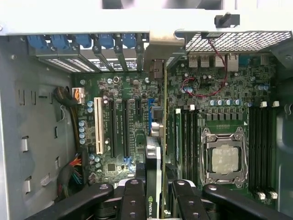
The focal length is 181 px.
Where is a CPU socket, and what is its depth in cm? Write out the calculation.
Position in the image: (224, 158)
Endpoints: (223, 134), (223, 183)
Span in pixels = 183 − 134 = 49 px
Real span ≈ 8.2 cm
Depth = focal length × real span / span in pixels = 181 × 8.2 / 49 = 30.3 cm
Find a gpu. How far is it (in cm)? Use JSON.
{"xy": [154, 153], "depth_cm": 13.0}
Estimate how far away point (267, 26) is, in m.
0.135
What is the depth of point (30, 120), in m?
0.172
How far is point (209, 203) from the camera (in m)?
0.094
